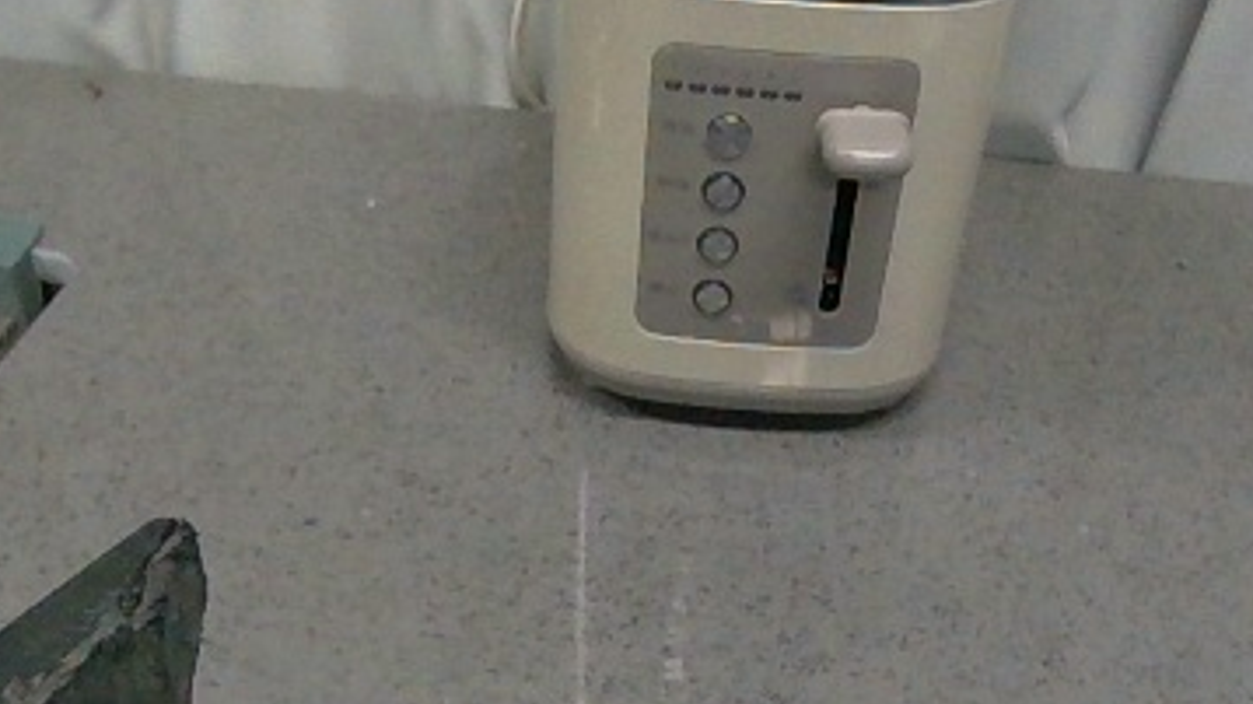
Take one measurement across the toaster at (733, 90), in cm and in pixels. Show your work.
Actual span ~ 14.2 cm
Edges: (552, 78), (988, 107)
Apparent span = sqrt((988 - 552)**2 + (107 - 78)**2) = 437 px
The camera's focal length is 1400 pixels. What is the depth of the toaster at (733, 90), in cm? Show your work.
Distance from the camera = focal length * actual span / apparent span = 1400 * 14.2 / 437 = 45.5 cm
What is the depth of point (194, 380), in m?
0.531
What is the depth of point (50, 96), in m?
0.737
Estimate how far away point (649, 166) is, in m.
0.454
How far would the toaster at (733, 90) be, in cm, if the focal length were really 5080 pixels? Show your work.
Distance from the camera = focal length * actual span / apparent span = 5080 * 14.2 / 437 = 165.1 cm
